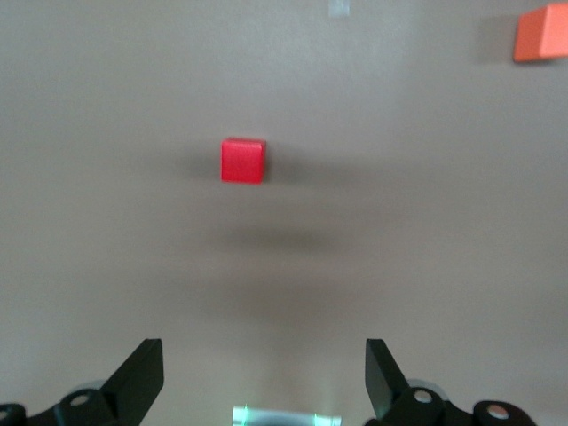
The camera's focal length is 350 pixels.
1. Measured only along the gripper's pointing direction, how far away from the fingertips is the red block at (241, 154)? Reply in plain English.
To be level with the red block at (241, 154), the gripper must still advance 24.9 centimetres.
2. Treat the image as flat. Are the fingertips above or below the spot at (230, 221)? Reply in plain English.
In the image, the fingertips are below the spot at (230, 221).
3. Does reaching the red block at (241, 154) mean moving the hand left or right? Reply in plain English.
Relative to the gripper, the red block at (241, 154) is on the left.
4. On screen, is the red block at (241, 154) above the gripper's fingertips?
Yes.
